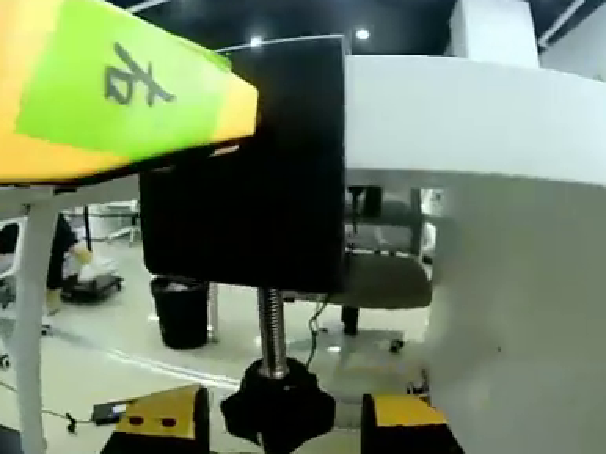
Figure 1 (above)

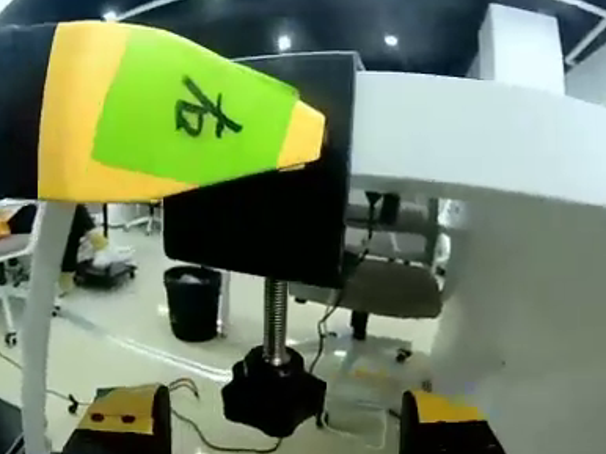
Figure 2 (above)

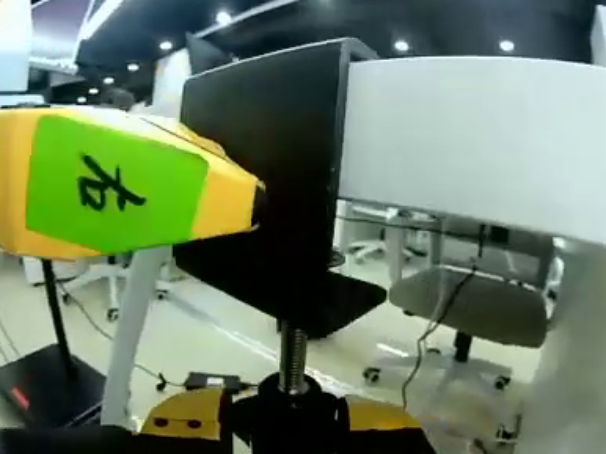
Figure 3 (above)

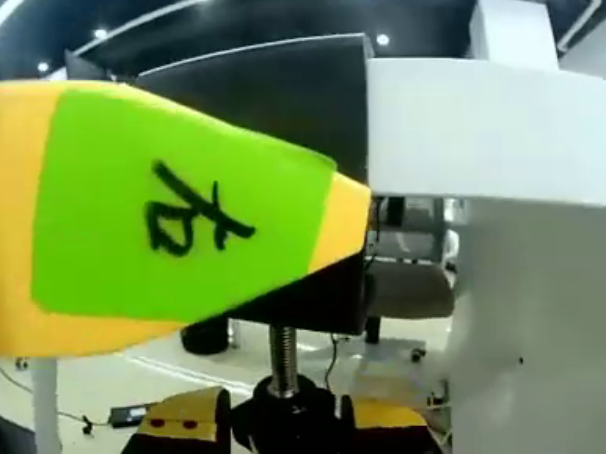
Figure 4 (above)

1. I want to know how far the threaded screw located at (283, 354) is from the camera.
9 cm
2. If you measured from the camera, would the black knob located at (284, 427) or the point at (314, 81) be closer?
the point at (314, 81)
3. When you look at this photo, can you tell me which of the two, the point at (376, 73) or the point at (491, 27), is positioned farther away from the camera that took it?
the point at (491, 27)
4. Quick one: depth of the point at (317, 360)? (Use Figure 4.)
129 cm
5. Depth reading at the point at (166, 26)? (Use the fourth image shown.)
329 cm
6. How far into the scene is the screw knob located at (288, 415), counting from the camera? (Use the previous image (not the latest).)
9 cm
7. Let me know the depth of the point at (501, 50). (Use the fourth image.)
231 cm
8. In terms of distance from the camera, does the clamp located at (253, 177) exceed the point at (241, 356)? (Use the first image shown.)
no
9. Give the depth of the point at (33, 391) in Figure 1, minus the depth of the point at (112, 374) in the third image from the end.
-54 cm
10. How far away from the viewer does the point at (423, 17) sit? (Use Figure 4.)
310 cm
